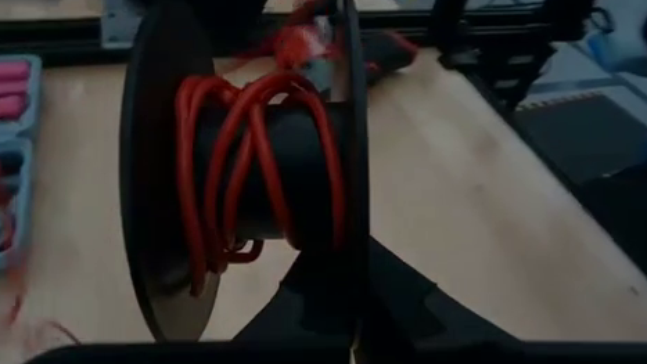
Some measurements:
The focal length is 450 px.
**Question:** Would you say the black spool at x=248, y=182 sits under 190 millimetres away from the camera?
**Answer:** Yes

**Question:** Quick one: depth of pixel x=47, y=112? Give it in mm. Spell it out.
**Answer:** Four hundred thirty-one millimetres

**Question:** Camera distance of pixel x=417, y=291? Give it in mm. Spell it out.
**Answer:** Seventy-three millimetres

**Question:** Tell me the distance from the camera to pixel x=75, y=136. Give it in mm. Spell it out.
**Answer:** Four hundred sixteen millimetres

**Question:** Pixel x=417, y=291 from the black spool at x=248, y=182, distance? Give it in mm. Spell it out.
**Answer:** Forty-five millimetres

**Question:** how far away is pixel x=47, y=112 from pixel x=636, y=208
Give it in mm. Spell it out.
**Answer:** Six hundred twenty-five millimetres

**Question:** Tell me the distance from the viewpoint to pixel x=553, y=85. Give it in mm. Spell it out.
**Answer:** Two thousand one hundred eighty-seven millimetres

**Question:** Depth of pixel x=115, y=249 from the viewer? Give it in mm. Spell it out.
**Answer:** Three hundred forty-four millimetres

